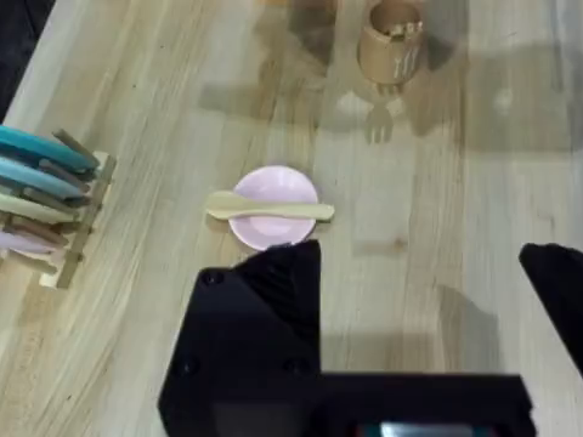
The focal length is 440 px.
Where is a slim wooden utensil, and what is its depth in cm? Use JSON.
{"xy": [230, 205], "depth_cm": 37.8}
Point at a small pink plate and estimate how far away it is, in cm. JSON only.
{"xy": [278, 183], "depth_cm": 39.4}
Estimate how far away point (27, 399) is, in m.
0.348
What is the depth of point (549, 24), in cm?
45.1
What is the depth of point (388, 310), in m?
0.359
